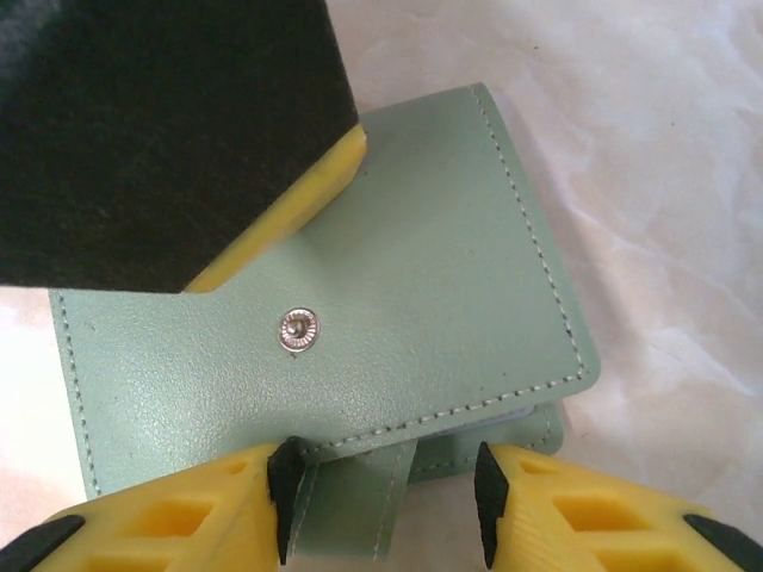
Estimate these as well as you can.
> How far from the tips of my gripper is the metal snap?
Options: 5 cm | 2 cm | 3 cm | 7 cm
3 cm
